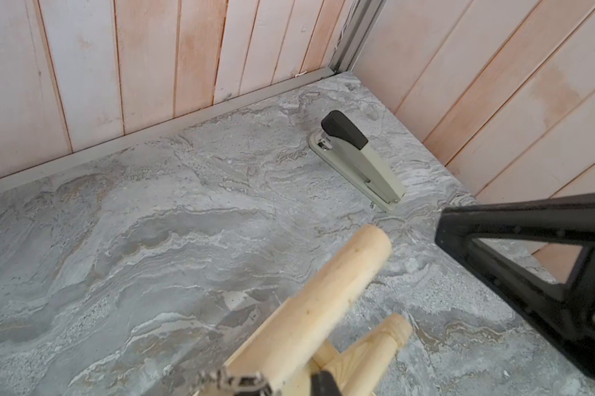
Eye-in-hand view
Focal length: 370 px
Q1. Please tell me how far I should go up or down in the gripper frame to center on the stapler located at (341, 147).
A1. 4.1 inches down

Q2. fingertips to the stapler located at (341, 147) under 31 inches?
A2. yes

